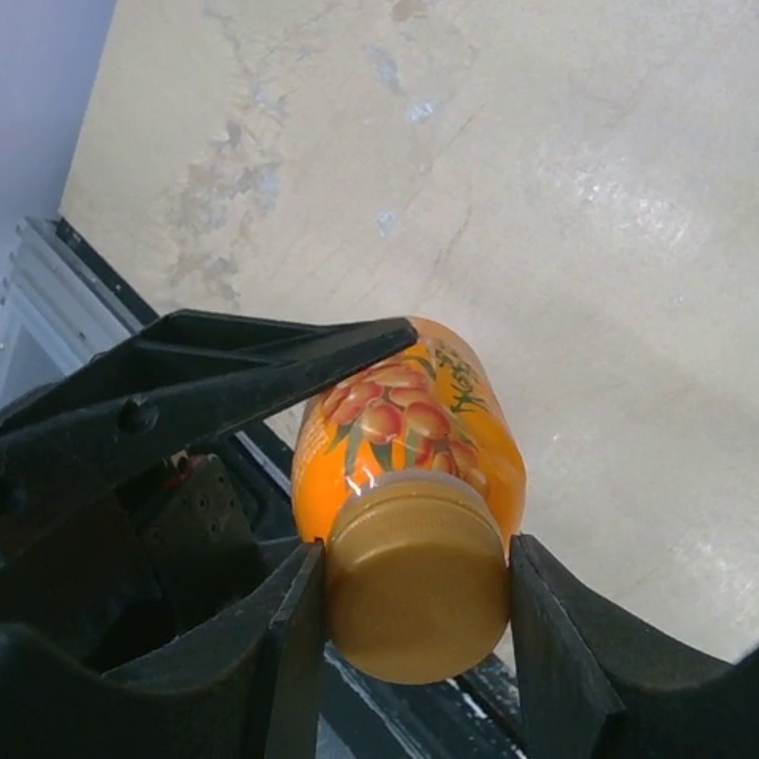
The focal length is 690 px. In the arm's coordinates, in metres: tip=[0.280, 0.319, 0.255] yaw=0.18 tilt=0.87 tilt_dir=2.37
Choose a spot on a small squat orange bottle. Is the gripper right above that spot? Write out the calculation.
Small squat orange bottle: at (407, 459)
Going straight down, the gripper lands at: (420, 556)
Gap right in the image ≈ -0.010 m
Gap up in the image ≈ 0.019 m
Image right, in the arm's axes = (cos(yaw), sin(yaw)) = (cos(0.18), sin(0.18)) = (0.984, 0.179)
Image up, in the arm's axes = (-sin(yaw), cos(yaw)) = (-0.179, 0.984)
Move = gap right × image right + gap up × image up = -0.010 × (0.984, 0.179) + 0.019 × (-0.179, 0.984) = (-0.013, 0.017) m
Goal = tip + move = (0.280, 0.319) + (-0.013, 0.017) = (0.267, 0.336) m
Distance to move = √((-0.013)² + 0.017²) = 0.021 m
Lined up (within 0.02 m)? 0.021 ≥ 0.02, so no
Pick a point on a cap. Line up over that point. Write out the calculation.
Cap: at (416, 562)
Going straight down, the gripper lands at: (420, 556)
Gap right in the image ≈ 0.011 m
Gap up in the image ≈ 0.005 m
Image right, in the arm's axes = (cos(yaw), sin(yaw)) = (cos(0.18), sin(0.18)) = (0.984, 0.179)
Image up, in the arm's axes = (-sin(yaw), cos(yaw)) = (-0.179, 0.984)
Move = gap right × image right + gap up × image up = 0.011 × (0.984, 0.179) + 0.005 × (-0.179, 0.984) = (0.010, 0.007) m
Goal = tip + move = (0.280, 0.319) + (0.010, 0.007) = (0.290, 0.326) m
Distance to move = √(0.010² + 0.007²) = 0.012 m
Lined up already (within 0.02 m)? 0.012 < 0.02, so yes
